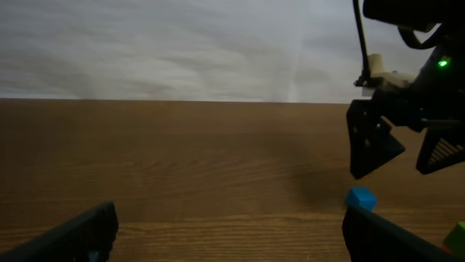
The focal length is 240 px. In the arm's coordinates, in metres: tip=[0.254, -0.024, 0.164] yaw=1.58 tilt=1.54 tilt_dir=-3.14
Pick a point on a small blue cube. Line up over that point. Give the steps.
Small blue cube: at (360, 196)
Where the gripper would land: below the image
Error right in the image ≈ 0.183 m
Error up in the image ≈ 0.183 m
Image right, in the arm's axes = (cos(yaw), sin(yaw)) = (cos(1.58), sin(1.58)) = (-0.009, 1.000)
Image up, in the arm's axes = (-sin(yaw), cos(yaw)) = (-1.000, -0.009)
Move = error right * image right + error up * image up = 0.183 * (-0.009, 1.000) + 0.183 * (-1.000, -0.009) = (-0.185, 0.181) m
Goal = tip + move = (0.254, -0.024) + (-0.185, 0.181) = (0.069, 0.157) m
Length of the move = sqrt((-0.185)^2 + 0.181^2) = 0.259 m
Lined up to begin with (within 0.02 m)? 0.259 >= 0.02, so no
